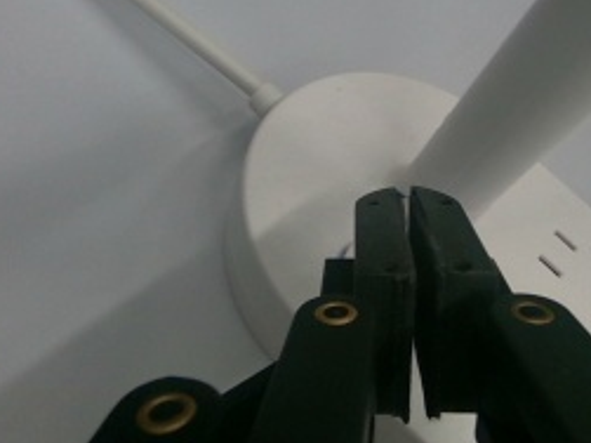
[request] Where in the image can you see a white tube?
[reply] x=587, y=57
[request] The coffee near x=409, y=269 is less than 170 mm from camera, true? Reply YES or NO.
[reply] I can't spot any coffee.
